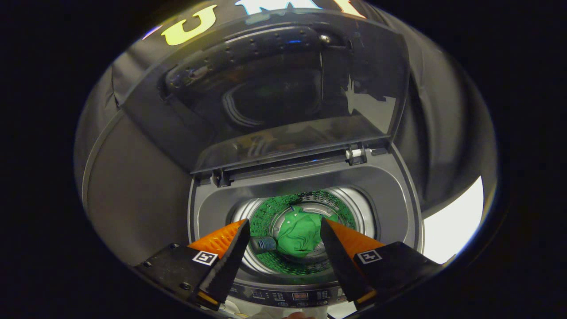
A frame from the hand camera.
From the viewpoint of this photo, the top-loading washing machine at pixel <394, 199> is 167 mm away.
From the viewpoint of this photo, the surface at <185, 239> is 194 mm away.
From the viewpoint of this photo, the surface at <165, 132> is 150 mm away.
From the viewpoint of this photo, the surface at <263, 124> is 166 mm away.
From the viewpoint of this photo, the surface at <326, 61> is 97 mm away.
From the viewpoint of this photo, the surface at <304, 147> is 204 mm away.
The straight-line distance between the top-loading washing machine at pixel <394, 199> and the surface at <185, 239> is 375 mm.
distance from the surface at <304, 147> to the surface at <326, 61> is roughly 135 mm
